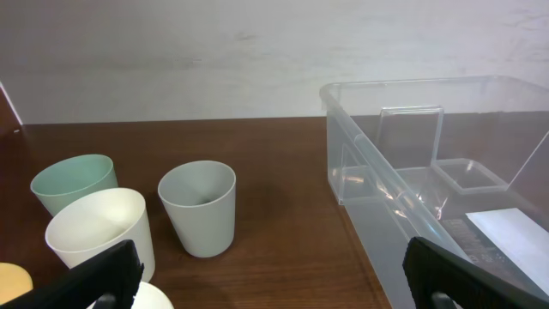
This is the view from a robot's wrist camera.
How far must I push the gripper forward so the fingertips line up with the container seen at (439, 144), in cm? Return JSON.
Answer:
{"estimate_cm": 31.3}
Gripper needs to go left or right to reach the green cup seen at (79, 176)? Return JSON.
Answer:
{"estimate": "left"}
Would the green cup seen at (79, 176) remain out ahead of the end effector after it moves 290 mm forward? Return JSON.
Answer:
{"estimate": false}
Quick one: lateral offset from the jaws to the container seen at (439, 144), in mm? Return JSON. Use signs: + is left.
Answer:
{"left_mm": -249}
